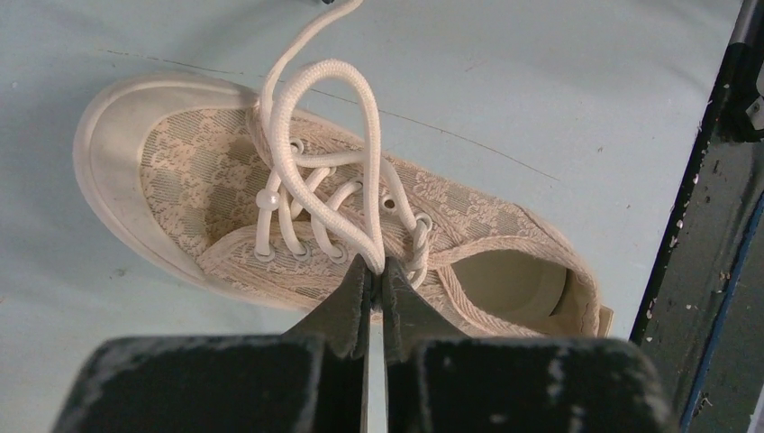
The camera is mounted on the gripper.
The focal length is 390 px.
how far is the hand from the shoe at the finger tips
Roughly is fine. 0.09 m
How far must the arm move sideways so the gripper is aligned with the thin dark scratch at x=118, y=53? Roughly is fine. 0.13 m to the left
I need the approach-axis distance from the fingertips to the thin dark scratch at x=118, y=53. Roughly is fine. 0.10 m
